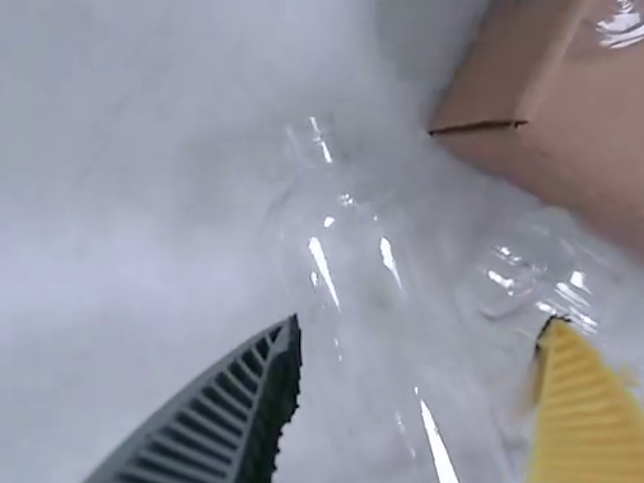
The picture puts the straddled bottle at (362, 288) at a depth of 16.0 centimetres.
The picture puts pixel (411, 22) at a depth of 14.9 centimetres.
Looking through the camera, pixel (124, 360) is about 15.4 centimetres away.
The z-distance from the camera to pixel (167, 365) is 15.6 centimetres.
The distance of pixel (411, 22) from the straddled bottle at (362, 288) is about 7.3 centimetres.
